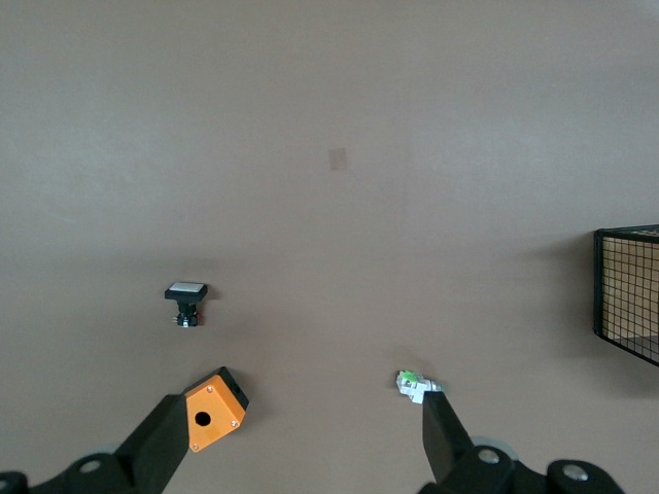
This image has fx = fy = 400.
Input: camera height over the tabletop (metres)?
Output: 0.568
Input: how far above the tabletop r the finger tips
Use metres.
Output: 0.413
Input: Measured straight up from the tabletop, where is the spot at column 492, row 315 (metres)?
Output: 0.000
